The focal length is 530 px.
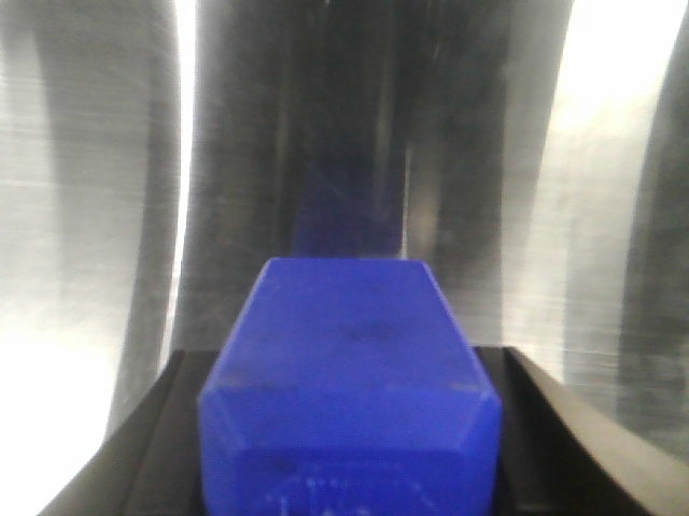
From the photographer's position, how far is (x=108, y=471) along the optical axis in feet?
0.245

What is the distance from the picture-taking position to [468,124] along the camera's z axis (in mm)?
176

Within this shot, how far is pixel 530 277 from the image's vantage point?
7.25 inches

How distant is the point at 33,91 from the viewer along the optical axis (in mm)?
176

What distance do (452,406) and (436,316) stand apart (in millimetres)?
24

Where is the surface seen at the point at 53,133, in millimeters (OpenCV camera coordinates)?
(-96, -35, 178)

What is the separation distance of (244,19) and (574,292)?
0.468 feet

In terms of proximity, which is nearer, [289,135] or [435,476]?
[435,476]

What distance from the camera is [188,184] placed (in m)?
0.181

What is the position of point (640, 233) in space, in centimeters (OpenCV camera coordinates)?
(10.0, -0.1, 18.1)

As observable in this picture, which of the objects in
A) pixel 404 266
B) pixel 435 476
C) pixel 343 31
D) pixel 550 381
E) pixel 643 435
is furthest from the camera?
pixel 643 435

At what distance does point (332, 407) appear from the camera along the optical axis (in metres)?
0.067

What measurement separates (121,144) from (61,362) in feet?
0.267

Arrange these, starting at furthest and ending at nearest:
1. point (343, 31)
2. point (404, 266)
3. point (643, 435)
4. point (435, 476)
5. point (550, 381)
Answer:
point (643, 435), point (343, 31), point (404, 266), point (550, 381), point (435, 476)

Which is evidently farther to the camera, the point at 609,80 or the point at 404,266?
the point at 609,80

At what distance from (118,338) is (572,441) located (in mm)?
160

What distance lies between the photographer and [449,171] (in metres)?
0.179

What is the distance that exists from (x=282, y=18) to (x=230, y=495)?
14.7 centimetres

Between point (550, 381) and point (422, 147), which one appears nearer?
point (550, 381)

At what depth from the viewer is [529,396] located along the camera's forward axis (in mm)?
90

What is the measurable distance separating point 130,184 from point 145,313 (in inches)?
1.78

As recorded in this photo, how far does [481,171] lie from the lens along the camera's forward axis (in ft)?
0.587

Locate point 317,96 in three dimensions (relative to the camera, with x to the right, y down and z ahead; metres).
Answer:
(-0.008, -0.047, 0.176)
